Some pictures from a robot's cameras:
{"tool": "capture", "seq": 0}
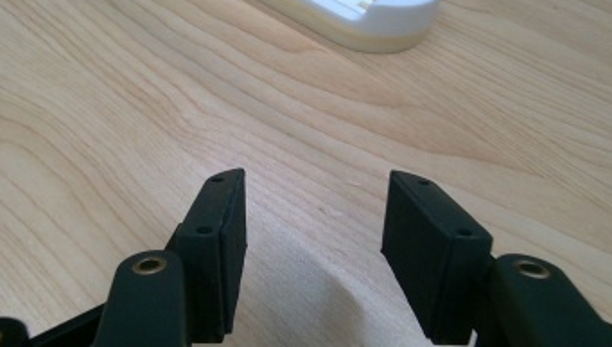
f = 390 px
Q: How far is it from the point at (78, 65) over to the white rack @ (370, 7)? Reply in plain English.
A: approx 12.9 cm
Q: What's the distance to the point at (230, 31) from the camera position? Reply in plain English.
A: About 18.8 cm.
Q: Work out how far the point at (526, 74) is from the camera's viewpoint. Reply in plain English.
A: About 19.8 cm from the camera.
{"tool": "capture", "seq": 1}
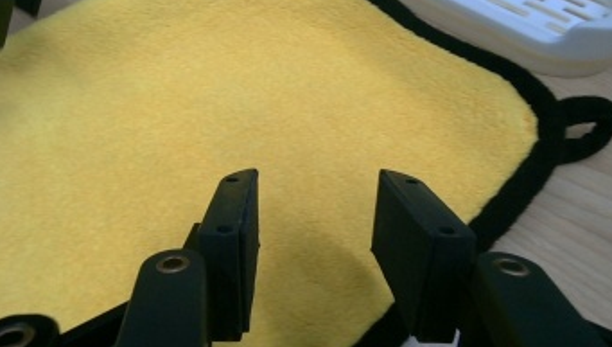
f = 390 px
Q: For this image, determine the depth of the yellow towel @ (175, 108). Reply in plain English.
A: That's 15.8 cm.
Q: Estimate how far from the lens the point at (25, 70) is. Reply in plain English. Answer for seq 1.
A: I'd say 16.2 cm.
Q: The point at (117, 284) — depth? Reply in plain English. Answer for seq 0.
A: The camera is 6.1 cm from the point at (117, 284).
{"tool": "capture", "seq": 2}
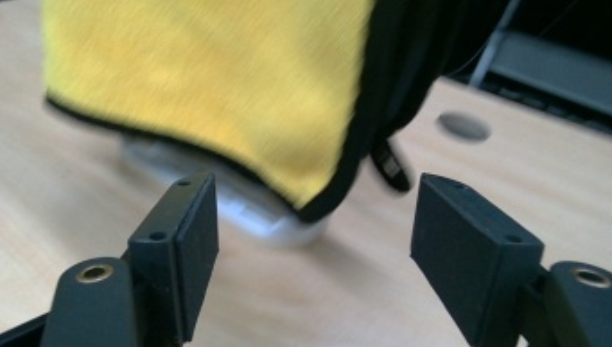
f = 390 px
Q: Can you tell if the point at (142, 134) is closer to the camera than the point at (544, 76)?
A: Yes
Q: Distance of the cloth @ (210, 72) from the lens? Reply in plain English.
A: 19.4 cm from the camera.
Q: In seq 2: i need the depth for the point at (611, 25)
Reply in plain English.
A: Around 149.1 cm.
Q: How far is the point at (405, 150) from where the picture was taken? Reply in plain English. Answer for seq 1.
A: The point at (405, 150) sits about 15.0 cm away.
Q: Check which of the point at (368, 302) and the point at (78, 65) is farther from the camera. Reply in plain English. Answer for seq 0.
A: Looks like the point at (78, 65).
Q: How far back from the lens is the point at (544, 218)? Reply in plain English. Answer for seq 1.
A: The point at (544, 218) sits about 14.1 cm away.
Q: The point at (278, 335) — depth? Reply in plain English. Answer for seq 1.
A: Roughly 10.8 cm.
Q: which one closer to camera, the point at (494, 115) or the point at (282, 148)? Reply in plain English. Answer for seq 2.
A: The point at (282, 148) sits closer.
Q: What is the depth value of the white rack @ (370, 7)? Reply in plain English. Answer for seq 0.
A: Somewhere near 17.5 cm.
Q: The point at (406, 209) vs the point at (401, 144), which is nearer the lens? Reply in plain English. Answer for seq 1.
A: It's the point at (406, 209).
